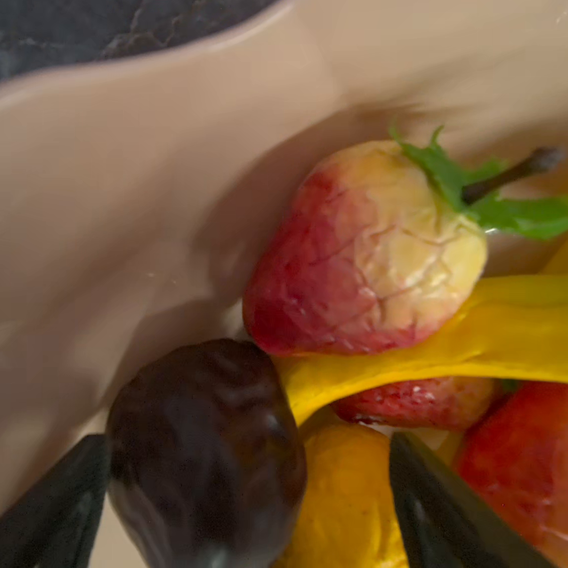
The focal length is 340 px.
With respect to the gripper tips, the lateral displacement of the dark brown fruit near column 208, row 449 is 0.8 cm to the left.
